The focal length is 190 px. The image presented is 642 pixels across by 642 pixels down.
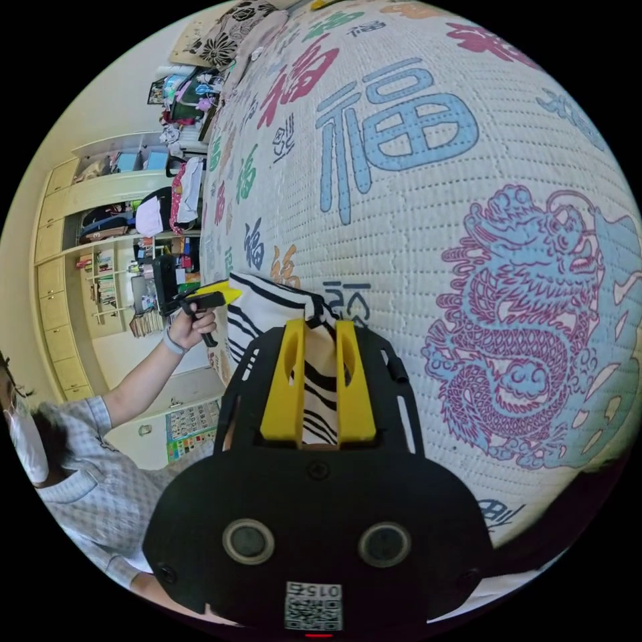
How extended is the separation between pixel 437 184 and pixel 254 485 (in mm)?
149

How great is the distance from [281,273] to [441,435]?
8.01 inches

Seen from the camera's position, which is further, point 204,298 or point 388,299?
point 204,298

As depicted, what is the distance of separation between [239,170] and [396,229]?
0.350 metres

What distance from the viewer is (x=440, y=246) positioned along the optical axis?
82mm

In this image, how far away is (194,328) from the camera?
32.1cm

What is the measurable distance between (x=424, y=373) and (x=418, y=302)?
0.042 m

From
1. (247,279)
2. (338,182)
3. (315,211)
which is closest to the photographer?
(338,182)

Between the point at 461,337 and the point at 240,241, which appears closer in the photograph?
the point at 461,337

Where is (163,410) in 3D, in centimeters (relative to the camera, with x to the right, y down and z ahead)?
(-188.4, 98.2, 160.9)

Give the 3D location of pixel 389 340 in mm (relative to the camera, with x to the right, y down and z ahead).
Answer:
(42, 8, 116)

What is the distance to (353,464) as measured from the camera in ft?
0.151

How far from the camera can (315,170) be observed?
5.21 inches

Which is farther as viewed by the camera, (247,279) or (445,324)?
(247,279)

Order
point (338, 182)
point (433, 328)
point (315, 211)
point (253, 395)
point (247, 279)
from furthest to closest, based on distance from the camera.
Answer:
1. point (247, 279)
2. point (315, 211)
3. point (338, 182)
4. point (433, 328)
5. point (253, 395)

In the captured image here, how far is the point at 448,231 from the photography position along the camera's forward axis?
0.252ft

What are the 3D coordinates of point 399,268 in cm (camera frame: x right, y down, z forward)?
(4.5, -3.4, 10.2)

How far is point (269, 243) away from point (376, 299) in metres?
0.154

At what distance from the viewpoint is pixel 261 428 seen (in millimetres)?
61

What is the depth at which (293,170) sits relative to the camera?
153 millimetres

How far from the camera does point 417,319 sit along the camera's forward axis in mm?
100

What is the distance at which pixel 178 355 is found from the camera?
0.335 m

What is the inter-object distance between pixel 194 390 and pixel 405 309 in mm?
2766
